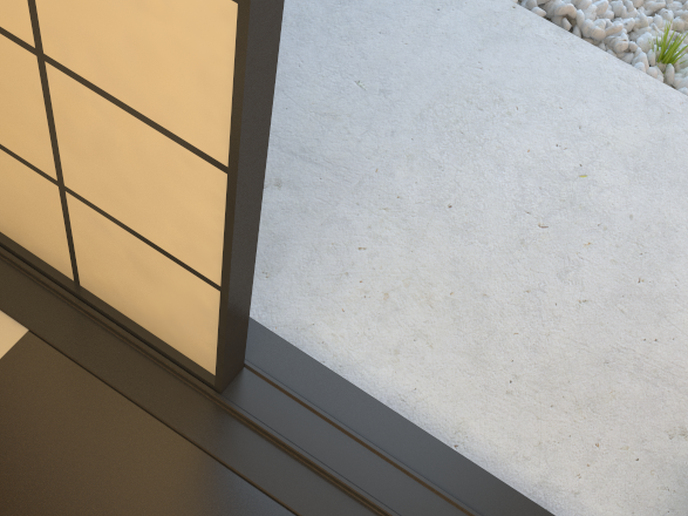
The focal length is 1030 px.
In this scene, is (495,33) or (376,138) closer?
(376,138)

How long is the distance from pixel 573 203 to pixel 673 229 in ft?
0.69

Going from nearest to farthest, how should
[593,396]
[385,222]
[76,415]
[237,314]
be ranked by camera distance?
[237,314], [76,415], [593,396], [385,222]

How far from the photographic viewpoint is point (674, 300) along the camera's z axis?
6.83 ft

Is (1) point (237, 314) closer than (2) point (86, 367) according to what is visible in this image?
Yes

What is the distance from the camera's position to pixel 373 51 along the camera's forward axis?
7.73 feet

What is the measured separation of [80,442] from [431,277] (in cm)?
77

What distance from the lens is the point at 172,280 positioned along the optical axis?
60.0 inches

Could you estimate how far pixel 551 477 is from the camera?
1.82m

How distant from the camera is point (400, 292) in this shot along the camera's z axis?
2.00 m

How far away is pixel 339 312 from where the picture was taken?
1.96 metres

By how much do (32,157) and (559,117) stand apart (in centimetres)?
123

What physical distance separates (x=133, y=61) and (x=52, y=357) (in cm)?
66

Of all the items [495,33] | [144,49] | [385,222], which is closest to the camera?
[144,49]

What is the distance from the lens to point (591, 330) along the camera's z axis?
2.01 m

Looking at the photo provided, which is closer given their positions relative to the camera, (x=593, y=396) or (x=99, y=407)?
(x=99, y=407)

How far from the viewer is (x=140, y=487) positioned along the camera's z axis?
1.57m

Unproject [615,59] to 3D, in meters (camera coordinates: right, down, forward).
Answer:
(0.61, -0.44, 2.44)

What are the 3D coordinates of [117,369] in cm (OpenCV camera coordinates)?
(-37, 18, 167)

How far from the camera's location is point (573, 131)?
2.30m

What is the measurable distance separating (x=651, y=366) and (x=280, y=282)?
72 cm

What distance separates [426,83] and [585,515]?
101 cm

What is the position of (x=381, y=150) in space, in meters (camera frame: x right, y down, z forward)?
(0.08, -0.22, 2.20)
